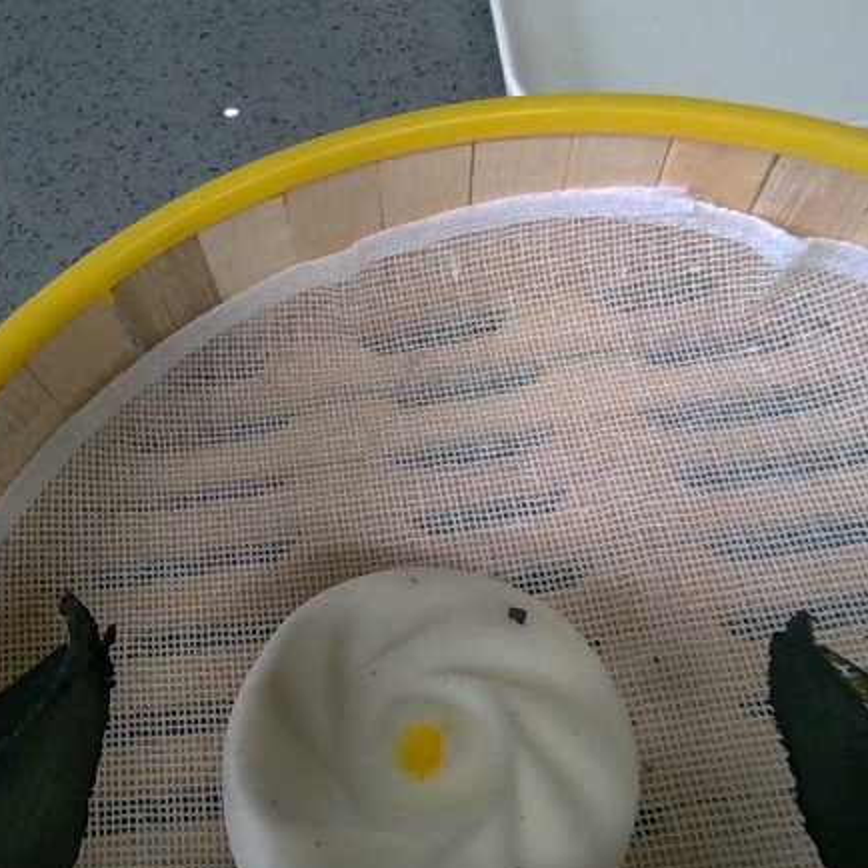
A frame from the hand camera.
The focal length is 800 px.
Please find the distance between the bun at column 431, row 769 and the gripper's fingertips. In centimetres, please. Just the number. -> 1.3
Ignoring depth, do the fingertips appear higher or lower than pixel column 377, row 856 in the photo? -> higher
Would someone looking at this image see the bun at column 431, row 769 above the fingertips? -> no
